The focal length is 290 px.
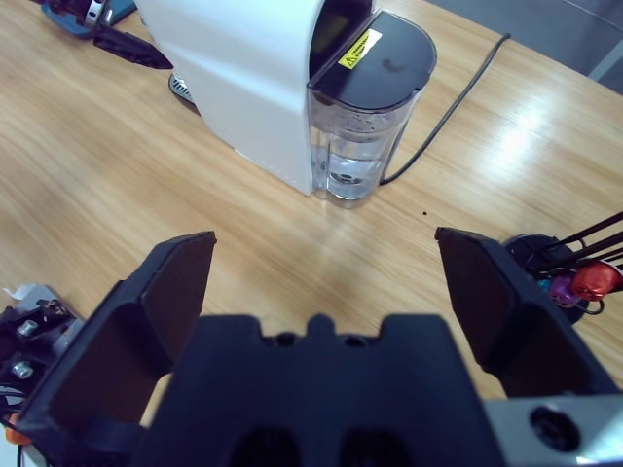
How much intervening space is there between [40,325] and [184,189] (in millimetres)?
208

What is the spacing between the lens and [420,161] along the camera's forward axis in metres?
0.383

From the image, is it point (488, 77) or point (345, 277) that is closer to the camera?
point (345, 277)

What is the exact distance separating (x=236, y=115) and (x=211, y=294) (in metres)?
0.197

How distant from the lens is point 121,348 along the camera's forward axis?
0.070 m

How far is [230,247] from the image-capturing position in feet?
1.134

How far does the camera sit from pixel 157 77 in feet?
1.406

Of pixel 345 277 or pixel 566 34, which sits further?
pixel 566 34

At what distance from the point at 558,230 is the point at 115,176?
56.5 centimetres

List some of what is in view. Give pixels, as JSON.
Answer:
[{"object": "power cable", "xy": [459, 99]}]

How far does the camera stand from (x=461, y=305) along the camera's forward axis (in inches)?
3.89

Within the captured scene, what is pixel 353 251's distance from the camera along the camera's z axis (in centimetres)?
34.5

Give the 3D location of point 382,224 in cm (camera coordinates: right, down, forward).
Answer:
(7.7, -2.8, 35.5)

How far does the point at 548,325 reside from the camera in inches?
2.64

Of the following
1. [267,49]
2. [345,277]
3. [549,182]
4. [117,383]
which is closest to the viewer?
[117,383]

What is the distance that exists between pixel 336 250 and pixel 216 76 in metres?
0.213

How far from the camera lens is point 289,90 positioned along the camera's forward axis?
0.222 metres

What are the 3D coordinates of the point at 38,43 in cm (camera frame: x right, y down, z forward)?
(-47.5, -34.5, 45.8)
